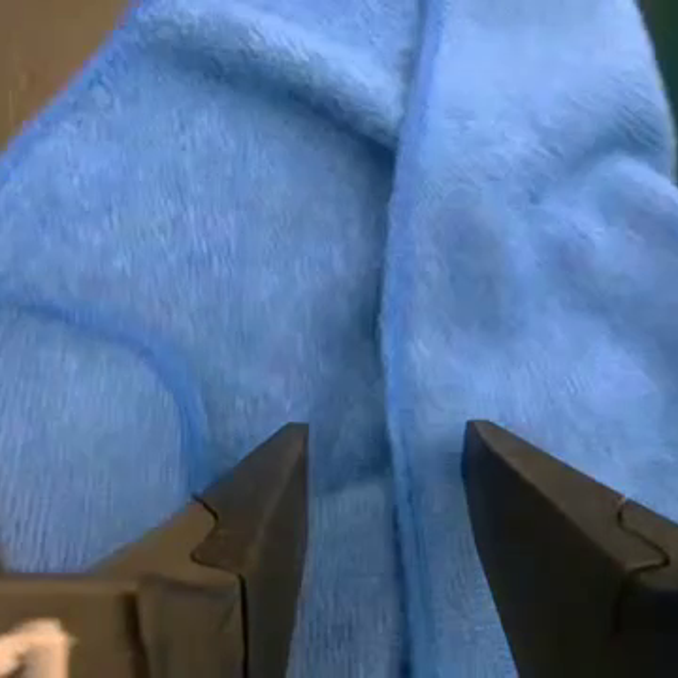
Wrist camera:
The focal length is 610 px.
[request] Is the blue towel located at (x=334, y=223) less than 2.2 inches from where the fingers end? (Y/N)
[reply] Y
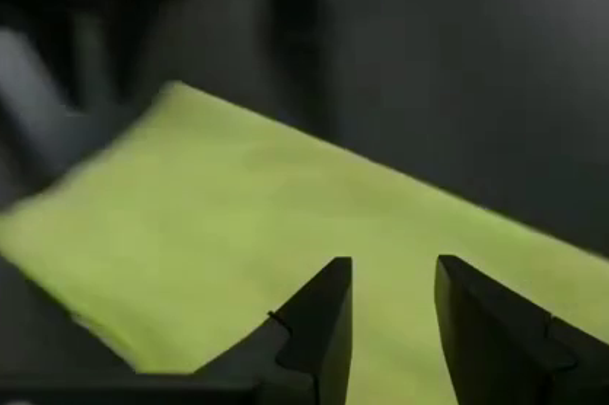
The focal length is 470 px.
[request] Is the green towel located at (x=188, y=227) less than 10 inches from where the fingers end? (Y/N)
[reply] Y
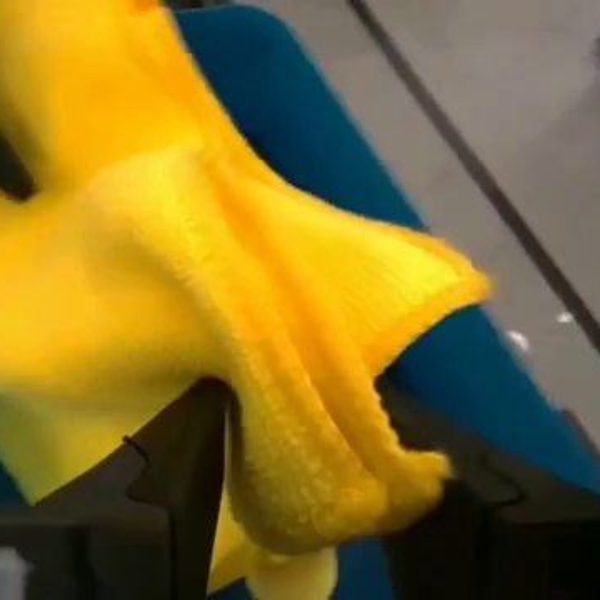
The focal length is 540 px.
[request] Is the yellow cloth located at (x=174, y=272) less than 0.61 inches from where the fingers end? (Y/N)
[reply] N
